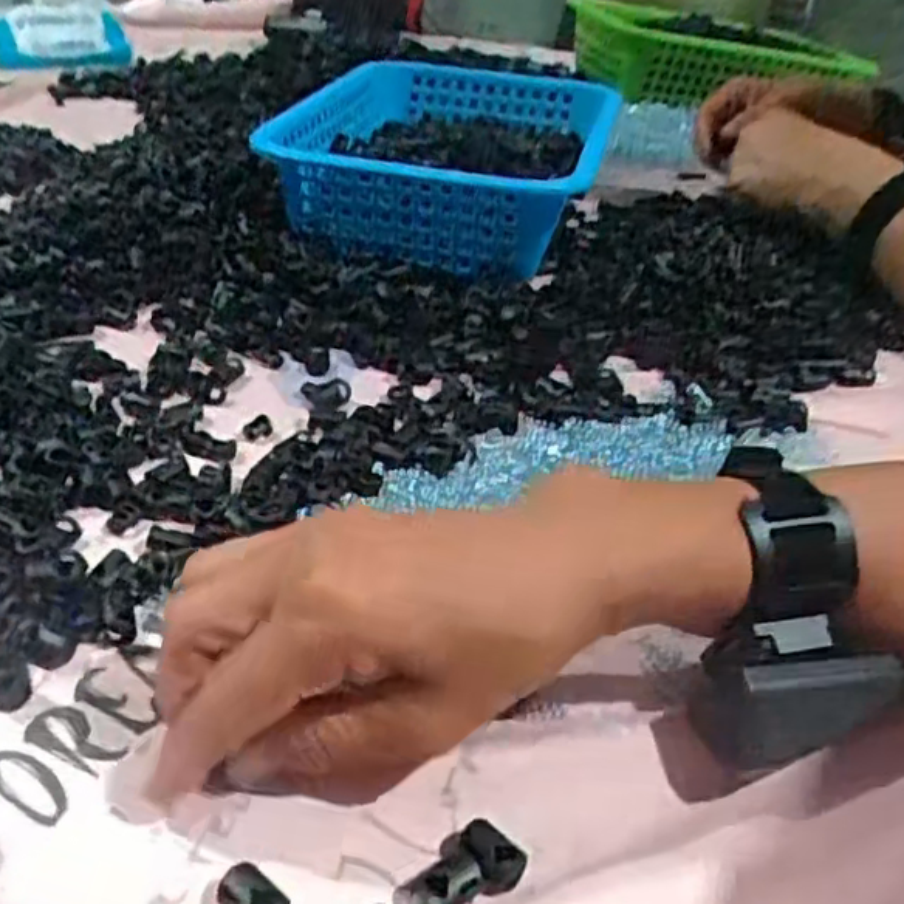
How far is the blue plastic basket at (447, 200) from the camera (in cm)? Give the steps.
Opposite edges: (249, 141), (596, 179)
True size ≈ 25.9 cm
Size in pixels = √((596 - 249)² + (179 - 141)²) = 349 px
Focal length ≈ 910 px
Distance from the camera = focal length · true size / size in pixels = 910 · 25.9 / 349 = 67.5 cm
